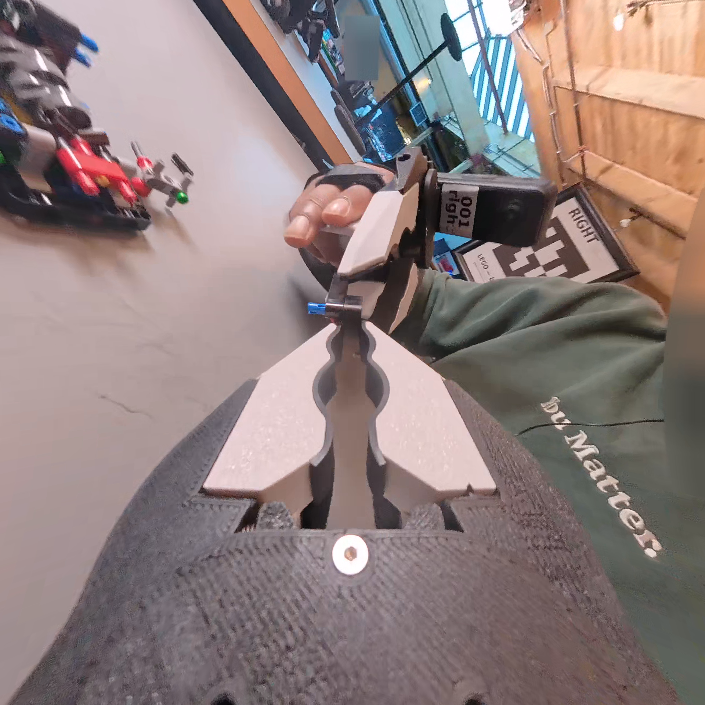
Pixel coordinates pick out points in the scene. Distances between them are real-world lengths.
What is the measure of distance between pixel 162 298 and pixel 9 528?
0.106 meters

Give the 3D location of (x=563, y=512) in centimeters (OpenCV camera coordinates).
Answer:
(4.3, 3.3, 6.0)

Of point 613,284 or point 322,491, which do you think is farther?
point 613,284

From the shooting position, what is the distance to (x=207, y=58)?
366 mm

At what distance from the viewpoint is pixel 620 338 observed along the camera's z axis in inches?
11.33

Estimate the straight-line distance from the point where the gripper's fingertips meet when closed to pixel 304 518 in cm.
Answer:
10.7

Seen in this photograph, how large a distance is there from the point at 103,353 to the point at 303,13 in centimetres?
90.1

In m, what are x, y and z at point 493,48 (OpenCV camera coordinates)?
(2.182, -4.697, 4.572)

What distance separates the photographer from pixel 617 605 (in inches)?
1.88

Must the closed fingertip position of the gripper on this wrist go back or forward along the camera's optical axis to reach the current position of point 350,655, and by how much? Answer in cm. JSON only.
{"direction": "back", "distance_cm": 11.3}

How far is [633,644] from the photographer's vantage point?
0.145 feet

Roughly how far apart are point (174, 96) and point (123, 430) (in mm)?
301

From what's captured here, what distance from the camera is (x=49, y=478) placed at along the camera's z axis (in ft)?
0.296

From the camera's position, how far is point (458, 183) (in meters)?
0.228

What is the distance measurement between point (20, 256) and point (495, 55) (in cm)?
687.0

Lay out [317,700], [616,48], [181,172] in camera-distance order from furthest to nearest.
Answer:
[616,48], [181,172], [317,700]

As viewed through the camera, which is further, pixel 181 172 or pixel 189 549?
pixel 181 172

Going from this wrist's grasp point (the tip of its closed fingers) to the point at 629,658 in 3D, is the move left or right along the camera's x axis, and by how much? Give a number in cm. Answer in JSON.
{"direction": "right", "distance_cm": 4.0}

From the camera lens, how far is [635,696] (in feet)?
0.127

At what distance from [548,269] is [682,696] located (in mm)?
724

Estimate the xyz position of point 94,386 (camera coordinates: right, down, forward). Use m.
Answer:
(-0.096, 0.013, 0.111)

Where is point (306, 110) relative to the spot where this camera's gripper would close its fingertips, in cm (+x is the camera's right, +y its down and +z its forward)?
(-8.2, -41.4, 37.2)

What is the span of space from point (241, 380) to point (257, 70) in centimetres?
59.1

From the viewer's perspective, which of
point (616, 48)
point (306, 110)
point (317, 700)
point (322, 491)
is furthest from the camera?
point (616, 48)

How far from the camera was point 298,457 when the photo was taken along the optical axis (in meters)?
0.071

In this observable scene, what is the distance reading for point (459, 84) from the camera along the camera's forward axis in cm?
497.2

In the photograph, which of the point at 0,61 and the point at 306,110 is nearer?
the point at 0,61
